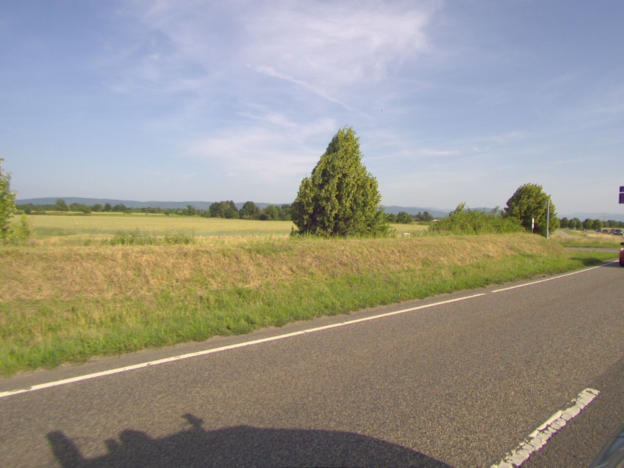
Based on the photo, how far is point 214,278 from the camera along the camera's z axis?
7.72 m

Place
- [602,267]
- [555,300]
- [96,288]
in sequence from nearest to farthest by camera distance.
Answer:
1. [96,288]
2. [555,300]
3. [602,267]

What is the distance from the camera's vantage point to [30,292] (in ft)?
19.4

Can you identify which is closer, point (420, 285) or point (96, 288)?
point (96, 288)

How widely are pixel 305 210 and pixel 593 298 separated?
41.6 feet

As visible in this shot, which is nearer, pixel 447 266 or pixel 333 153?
pixel 447 266

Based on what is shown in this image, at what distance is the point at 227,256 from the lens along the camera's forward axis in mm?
8512

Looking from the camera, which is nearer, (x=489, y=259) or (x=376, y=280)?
(x=376, y=280)

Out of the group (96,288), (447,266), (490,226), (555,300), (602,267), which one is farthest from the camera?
(490,226)

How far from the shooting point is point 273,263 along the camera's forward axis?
8.86 m

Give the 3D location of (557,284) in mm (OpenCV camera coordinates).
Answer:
(7034, 1386, 10887)

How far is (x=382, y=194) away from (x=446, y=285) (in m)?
9.90

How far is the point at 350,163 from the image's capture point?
59.8 feet

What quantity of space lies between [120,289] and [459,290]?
25.7 ft

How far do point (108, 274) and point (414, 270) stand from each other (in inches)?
308

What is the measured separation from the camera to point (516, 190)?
4682cm

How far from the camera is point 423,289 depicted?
912 centimetres

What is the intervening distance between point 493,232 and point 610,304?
36.9ft

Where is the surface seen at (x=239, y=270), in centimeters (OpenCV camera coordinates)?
(-153, 73, 827)

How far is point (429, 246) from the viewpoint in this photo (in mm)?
13364

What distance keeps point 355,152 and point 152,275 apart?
1379 cm

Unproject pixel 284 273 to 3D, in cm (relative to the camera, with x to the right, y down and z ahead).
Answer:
(-61, 86, 881)

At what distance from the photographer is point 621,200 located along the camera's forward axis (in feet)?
134
